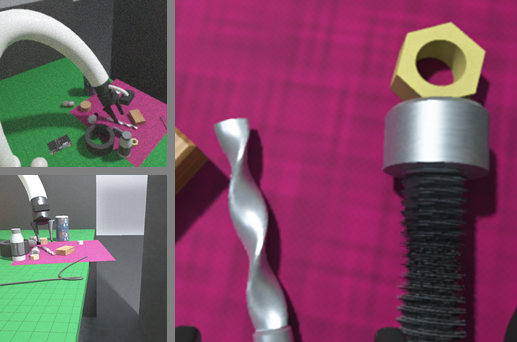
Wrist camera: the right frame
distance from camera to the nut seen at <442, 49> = 0.164m
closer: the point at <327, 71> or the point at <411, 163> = the point at <411, 163>
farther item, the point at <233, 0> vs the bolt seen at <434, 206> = the point at <233, 0>
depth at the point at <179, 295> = 0.148m
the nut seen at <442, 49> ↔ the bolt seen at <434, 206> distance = 0.059m
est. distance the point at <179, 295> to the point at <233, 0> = 0.111m
